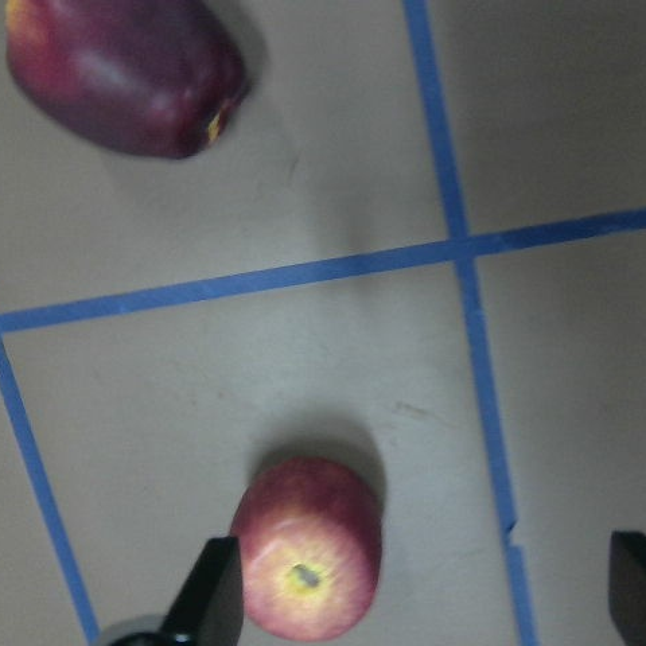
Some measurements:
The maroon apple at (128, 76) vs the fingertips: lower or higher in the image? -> The maroon apple at (128, 76) is higher in the image.
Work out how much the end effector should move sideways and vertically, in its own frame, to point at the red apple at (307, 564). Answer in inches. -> The in-plane displacement from the gripper axis to the red apple at (307, 564) amounts to 1.6 in to the left and 2.3 in down.
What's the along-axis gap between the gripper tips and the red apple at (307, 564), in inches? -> About 4.0 in along the axis.
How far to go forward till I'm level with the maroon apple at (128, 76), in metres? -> About 0.082 m along the axis.
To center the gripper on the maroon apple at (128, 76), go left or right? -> Should be left.
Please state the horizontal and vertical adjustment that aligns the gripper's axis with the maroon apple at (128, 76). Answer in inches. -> It's 4.0 in to the left and 5.5 in up.
